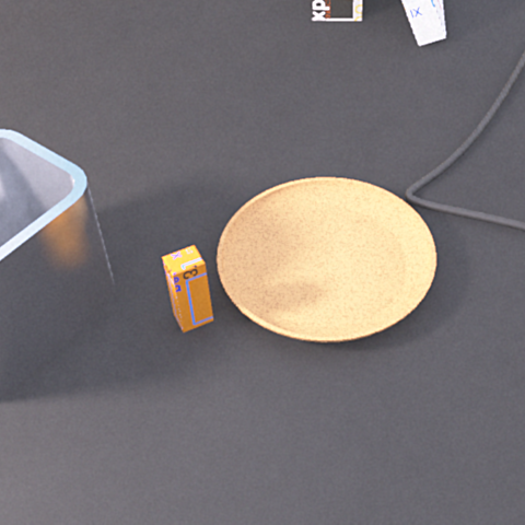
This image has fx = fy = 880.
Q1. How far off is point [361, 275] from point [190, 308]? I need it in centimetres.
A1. 11.0

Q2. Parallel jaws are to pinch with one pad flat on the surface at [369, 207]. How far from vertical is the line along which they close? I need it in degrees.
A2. 25

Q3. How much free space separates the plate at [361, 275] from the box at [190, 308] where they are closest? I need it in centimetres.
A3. 1.2

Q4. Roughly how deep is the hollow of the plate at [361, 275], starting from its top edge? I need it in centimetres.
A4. 1.1

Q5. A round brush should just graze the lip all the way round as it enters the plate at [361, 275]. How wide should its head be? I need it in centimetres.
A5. 13.1

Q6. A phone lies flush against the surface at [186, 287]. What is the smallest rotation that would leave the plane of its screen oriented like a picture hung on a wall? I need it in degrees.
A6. 0

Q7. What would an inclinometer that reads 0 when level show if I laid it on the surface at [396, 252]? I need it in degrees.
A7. 0

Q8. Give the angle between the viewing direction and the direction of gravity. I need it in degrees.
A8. 42

